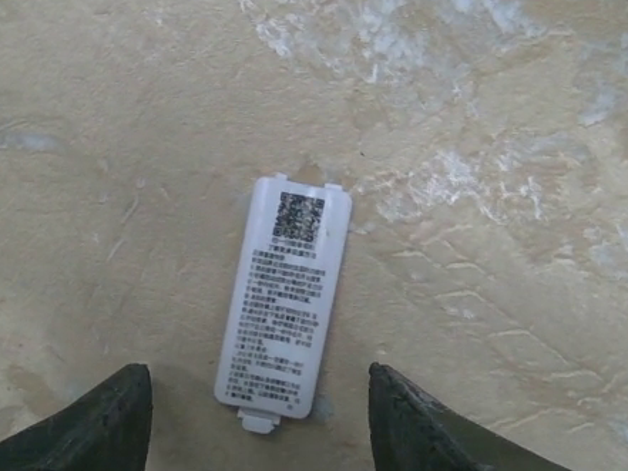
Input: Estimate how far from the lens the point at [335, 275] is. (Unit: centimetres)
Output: 15.1 centimetres.
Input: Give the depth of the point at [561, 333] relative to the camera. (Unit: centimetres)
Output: 15.5 centimetres.
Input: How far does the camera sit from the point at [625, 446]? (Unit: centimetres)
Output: 15.8 centimetres.
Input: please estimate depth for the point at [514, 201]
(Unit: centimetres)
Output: 15.2 centimetres.
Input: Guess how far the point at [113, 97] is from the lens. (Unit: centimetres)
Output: 14.7 centimetres.
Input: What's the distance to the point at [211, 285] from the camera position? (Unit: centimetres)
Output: 15.2 centimetres.
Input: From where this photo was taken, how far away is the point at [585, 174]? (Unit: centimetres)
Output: 15.1 centimetres.
